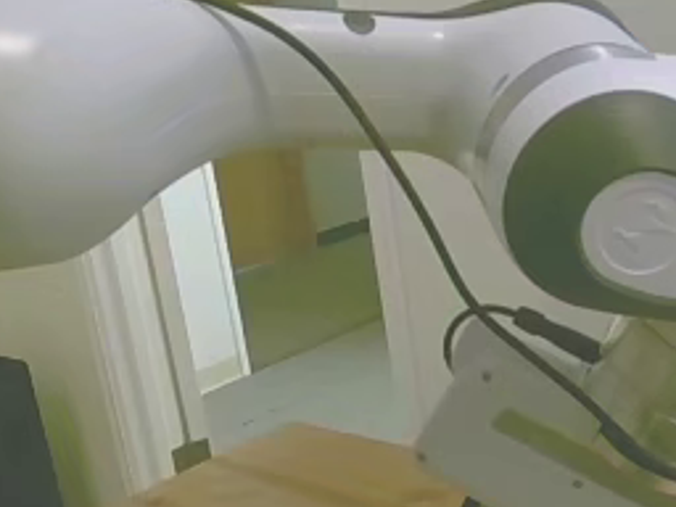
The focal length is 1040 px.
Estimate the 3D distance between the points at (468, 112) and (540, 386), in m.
0.13
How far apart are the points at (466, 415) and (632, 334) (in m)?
0.09
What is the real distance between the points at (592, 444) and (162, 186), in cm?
22.6
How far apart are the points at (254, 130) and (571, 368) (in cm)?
18.0
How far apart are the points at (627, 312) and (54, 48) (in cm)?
22.2
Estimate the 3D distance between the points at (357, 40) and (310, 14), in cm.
2.3
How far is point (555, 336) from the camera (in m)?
0.48
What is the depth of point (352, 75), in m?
0.45
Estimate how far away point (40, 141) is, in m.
0.32
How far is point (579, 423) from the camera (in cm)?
47.8
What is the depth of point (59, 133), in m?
0.33
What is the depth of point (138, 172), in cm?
36.5
